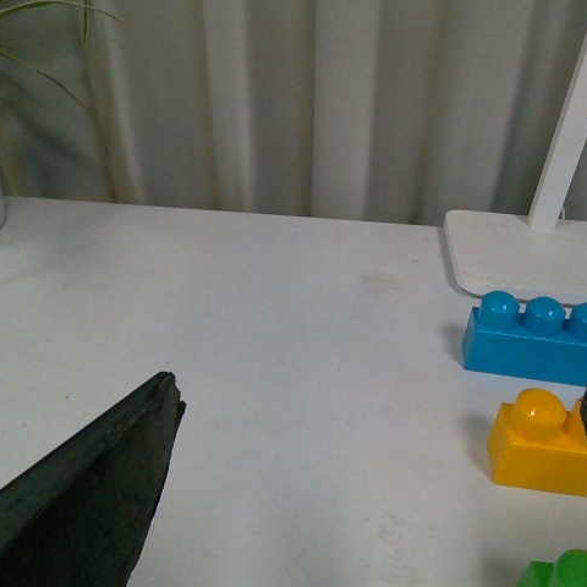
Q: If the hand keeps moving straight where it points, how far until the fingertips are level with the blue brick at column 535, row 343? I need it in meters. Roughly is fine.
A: 0.20
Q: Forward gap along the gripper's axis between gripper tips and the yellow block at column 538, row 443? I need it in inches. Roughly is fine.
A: 4
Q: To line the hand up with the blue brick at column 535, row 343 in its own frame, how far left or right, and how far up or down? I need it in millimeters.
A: right by 135, then down by 131
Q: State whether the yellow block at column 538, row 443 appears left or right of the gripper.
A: right
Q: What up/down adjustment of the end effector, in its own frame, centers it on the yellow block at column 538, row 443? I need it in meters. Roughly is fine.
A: down by 0.13
